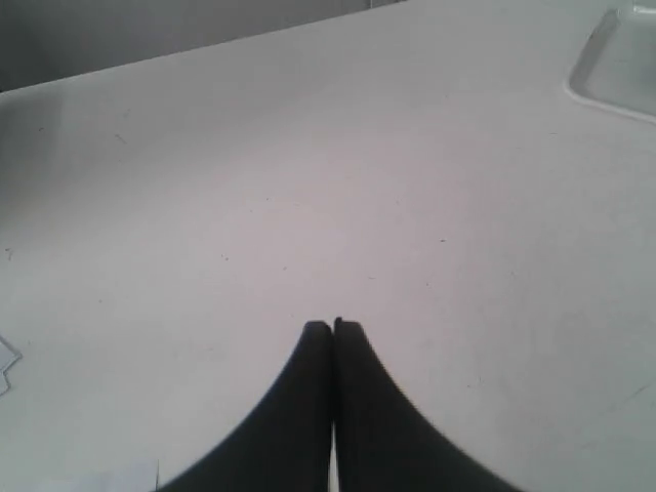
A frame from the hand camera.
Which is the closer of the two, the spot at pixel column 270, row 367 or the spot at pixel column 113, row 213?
the spot at pixel column 270, row 367

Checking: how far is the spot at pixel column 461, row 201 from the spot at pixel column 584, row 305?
134 mm

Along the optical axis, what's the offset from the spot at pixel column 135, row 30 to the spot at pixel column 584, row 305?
-692 mm

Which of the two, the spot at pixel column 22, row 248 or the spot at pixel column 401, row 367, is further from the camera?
the spot at pixel column 22, row 248

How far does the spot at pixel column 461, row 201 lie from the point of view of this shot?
458 mm

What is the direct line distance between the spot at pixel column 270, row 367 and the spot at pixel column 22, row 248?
280 mm

